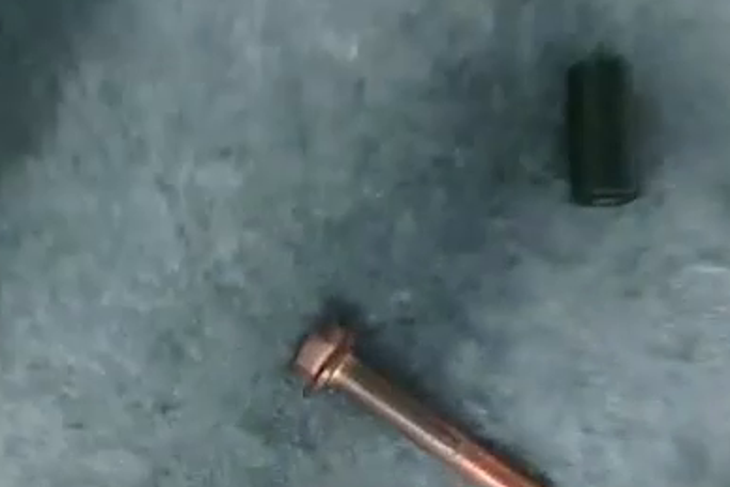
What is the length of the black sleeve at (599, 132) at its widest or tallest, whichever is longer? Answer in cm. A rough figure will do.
~4cm
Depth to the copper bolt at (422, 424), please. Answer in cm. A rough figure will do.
~20cm
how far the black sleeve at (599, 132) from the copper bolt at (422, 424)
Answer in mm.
~84mm
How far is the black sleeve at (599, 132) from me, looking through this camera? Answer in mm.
~210mm
